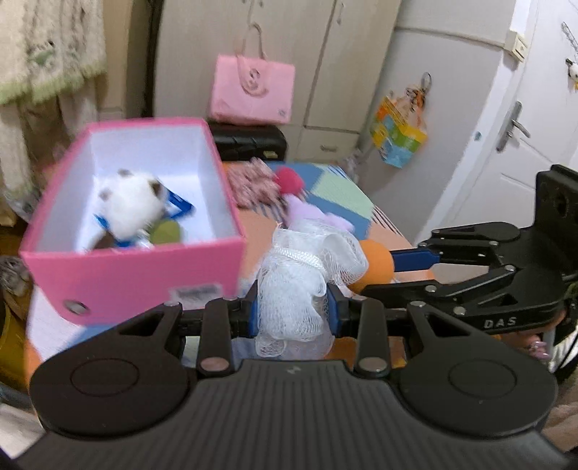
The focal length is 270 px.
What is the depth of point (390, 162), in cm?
102.6
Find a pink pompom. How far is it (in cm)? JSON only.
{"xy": [289, 182], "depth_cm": 44.9}
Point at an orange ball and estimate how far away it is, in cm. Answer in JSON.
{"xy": [380, 274], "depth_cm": 17.3}
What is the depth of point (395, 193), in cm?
113.8
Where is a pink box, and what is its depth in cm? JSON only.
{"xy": [117, 284], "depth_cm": 18.7}
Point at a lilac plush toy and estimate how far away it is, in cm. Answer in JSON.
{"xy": [300, 209], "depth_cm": 38.6}
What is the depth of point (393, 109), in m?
0.973
